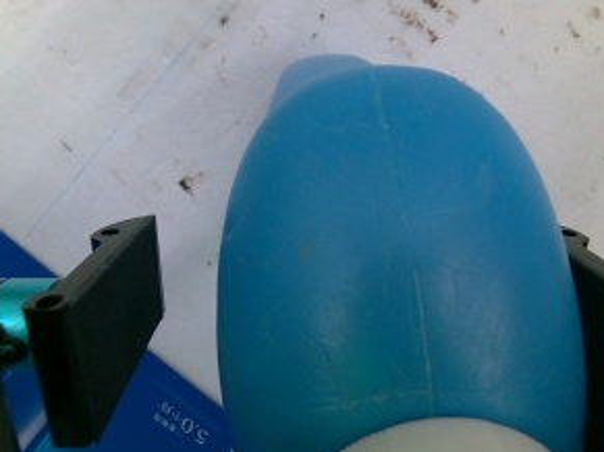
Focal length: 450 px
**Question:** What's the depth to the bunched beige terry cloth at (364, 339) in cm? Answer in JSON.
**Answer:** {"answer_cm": null}

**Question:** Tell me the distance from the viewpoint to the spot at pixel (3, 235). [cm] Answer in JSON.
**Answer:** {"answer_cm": 22.0}

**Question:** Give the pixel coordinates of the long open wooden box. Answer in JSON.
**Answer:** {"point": null}

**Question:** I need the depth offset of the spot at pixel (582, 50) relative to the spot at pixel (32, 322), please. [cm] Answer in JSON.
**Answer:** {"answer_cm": 13.4}

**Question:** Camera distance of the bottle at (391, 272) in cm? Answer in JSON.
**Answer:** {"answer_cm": 4.8}

